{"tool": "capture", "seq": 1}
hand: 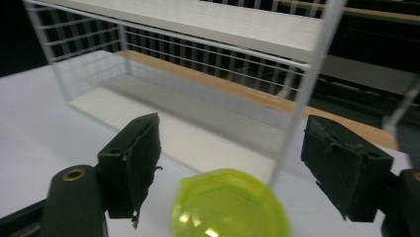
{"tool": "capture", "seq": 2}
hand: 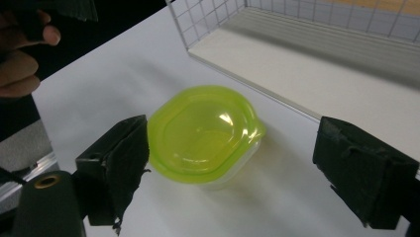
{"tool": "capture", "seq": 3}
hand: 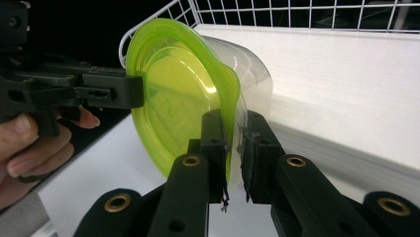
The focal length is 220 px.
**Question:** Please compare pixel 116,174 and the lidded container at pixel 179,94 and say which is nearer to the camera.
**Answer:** the lidded container at pixel 179,94

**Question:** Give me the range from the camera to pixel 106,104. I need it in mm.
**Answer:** 155 mm

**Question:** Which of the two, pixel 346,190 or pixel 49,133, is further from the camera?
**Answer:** pixel 346,190

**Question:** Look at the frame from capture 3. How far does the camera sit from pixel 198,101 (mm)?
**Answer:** 127 mm

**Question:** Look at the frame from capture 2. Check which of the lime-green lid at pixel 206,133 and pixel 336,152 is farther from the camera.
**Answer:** the lime-green lid at pixel 206,133

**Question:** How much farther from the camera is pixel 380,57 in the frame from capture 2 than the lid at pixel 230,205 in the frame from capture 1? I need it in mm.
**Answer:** 46 mm

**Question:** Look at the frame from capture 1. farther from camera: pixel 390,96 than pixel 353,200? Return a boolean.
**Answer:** true

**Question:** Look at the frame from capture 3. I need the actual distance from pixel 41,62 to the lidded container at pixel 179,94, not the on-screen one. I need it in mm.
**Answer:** 130 mm

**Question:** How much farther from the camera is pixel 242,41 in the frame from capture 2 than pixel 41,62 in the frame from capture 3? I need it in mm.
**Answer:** 172 mm

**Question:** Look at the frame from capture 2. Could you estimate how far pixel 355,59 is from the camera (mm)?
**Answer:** 264 mm

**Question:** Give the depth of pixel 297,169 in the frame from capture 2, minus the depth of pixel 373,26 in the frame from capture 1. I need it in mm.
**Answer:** -1167 mm

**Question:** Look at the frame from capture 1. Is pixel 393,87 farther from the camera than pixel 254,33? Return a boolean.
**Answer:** true

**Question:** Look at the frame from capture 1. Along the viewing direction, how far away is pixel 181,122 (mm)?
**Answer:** 380 mm

